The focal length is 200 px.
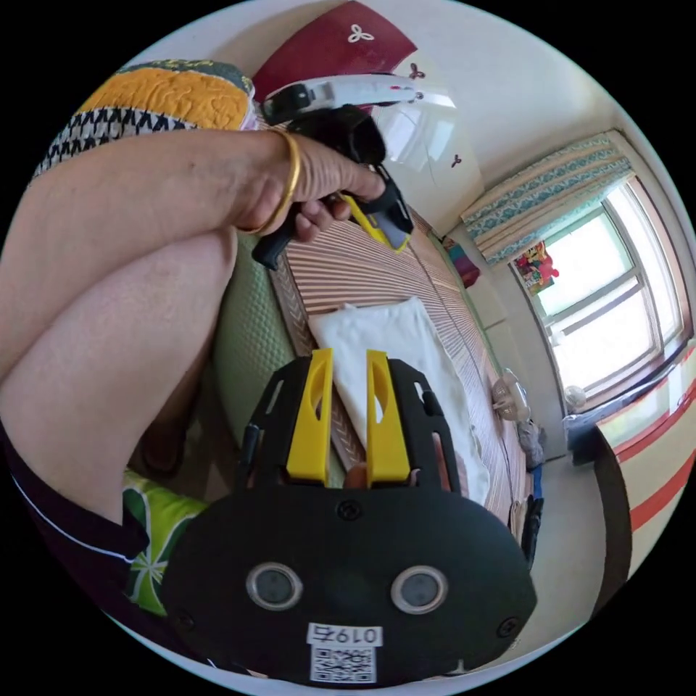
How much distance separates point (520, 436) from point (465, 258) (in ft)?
7.53

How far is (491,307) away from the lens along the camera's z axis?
84.72 inches

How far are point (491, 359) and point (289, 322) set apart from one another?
219.8 cm

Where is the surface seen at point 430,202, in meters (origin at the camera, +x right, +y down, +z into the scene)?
(0.802, -1.471, 1.572)

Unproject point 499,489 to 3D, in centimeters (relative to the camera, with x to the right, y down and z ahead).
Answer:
(79.7, 71.6, 75.0)

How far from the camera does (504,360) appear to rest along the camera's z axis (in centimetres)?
214.4

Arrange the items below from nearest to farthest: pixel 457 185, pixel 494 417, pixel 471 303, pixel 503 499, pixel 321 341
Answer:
pixel 321 341
pixel 503 499
pixel 494 417
pixel 457 185
pixel 471 303

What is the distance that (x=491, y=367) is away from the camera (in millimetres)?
1669

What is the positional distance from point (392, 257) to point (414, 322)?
33.7cm

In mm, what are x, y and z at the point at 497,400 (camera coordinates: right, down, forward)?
(1087, 339, 1224)

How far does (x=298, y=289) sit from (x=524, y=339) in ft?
9.15

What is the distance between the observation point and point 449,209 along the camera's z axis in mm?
1804

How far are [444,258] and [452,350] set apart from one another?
1.60 metres

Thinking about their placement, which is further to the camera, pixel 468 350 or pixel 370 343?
pixel 468 350

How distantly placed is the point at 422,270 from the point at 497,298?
71.58 inches

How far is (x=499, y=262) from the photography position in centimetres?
193.0

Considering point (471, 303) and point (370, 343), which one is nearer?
point (370, 343)

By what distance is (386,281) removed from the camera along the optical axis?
23.62 inches

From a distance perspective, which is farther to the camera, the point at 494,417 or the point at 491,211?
the point at 491,211

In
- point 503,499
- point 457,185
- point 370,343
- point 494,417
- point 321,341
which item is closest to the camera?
point 321,341

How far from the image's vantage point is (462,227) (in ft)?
6.98

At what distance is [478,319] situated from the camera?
2130mm

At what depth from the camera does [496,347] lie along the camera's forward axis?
2192 mm
